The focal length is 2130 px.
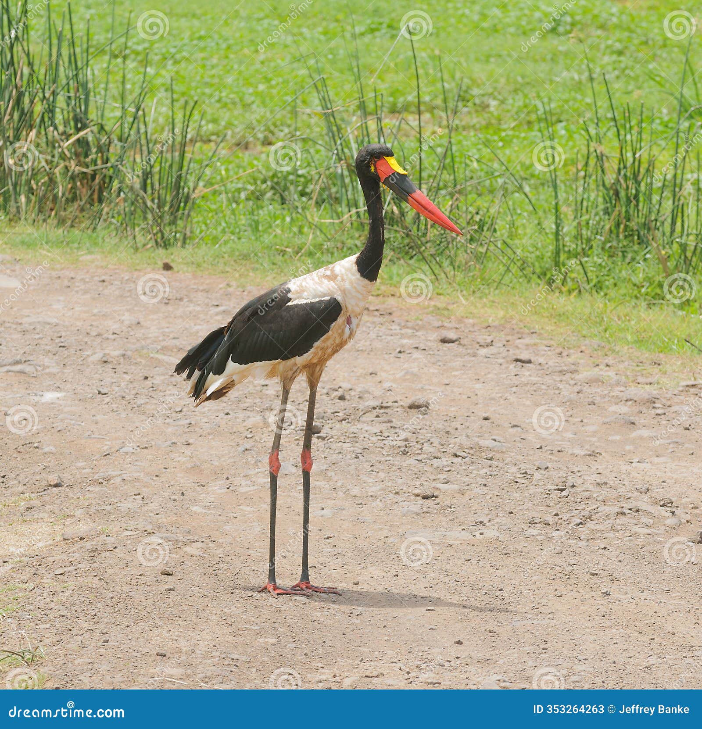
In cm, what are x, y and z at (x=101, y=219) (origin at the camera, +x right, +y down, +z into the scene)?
(-220, -129, 1883)

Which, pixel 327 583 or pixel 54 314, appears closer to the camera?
pixel 327 583

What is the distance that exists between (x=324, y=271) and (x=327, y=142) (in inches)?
427

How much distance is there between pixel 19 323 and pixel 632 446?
4961mm

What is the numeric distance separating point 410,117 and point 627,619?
2002 centimetres

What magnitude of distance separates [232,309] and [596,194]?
14.1 ft

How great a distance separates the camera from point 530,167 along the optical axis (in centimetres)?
2381

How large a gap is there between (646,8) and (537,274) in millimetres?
21939

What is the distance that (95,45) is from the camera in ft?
106

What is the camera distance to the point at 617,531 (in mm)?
9492

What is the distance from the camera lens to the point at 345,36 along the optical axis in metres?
33.4

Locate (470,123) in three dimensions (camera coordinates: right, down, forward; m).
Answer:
(1.51, -3.06, 27.03)

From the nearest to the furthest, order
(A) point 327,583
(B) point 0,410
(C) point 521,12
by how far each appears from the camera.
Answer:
(A) point 327,583, (B) point 0,410, (C) point 521,12

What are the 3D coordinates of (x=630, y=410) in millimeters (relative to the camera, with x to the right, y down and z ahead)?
(1597, 262, 12180)

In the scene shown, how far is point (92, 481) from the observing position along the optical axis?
33.2 ft

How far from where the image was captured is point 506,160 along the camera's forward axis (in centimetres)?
2327

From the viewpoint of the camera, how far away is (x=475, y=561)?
29.4 ft

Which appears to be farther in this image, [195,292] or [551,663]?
[195,292]

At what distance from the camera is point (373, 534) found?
371 inches

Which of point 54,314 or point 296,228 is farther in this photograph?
point 296,228

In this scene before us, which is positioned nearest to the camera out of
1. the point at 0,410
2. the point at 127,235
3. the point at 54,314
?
the point at 0,410

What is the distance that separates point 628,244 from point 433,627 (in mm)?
9075

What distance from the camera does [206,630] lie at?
7.43 metres
